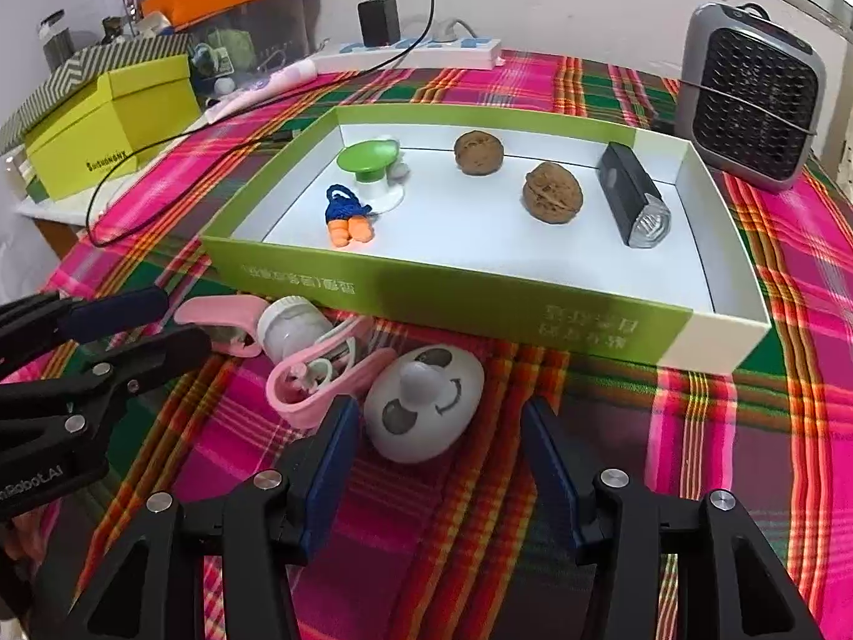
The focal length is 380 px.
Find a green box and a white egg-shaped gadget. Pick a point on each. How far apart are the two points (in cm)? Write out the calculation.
Green box: pixel (440, 289), depth ≈ 13.2 cm
White egg-shaped gadget: pixel (424, 404), depth ≈ 11.1 cm
Offset in the image plane ≈ 3.5 cm
Depth offset = 13.2 - 11.1 = 2.1 cm
Total distance = sqrt(offset in the image plane^2 + depth offset^2) = sqrt(3.5^2 + 2.1^2) = 4.1 cm
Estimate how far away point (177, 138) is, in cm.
34.8
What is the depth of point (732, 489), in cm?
9.7
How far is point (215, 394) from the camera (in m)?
0.141
